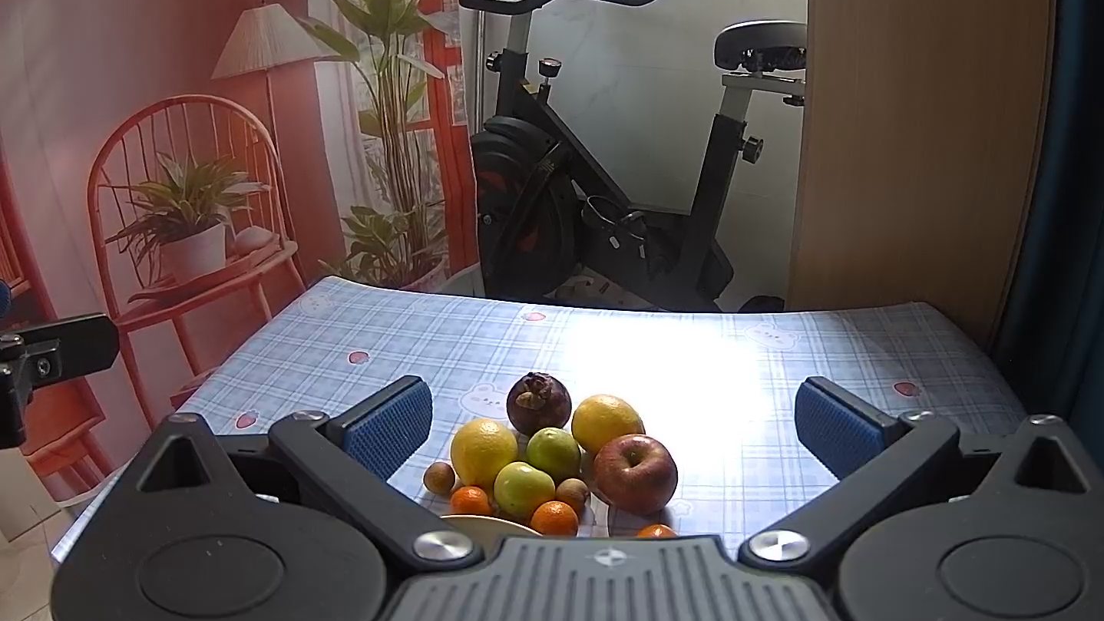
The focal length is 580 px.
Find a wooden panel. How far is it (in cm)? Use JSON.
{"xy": [921, 40], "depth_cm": 58.5}
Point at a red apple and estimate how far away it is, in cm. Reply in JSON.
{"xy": [636, 472], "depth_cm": 40.1}
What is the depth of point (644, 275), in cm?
132.9
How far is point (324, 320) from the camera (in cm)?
70.2
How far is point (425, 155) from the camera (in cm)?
128.4
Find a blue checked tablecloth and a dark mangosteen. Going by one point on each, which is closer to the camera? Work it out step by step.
Blue checked tablecloth: pixel (736, 348), depth ≈ 63.2 cm
Dark mangosteen: pixel (539, 404), depth ≈ 48.6 cm
Comparison: 48.6 < 63.2
Closer: dark mangosteen
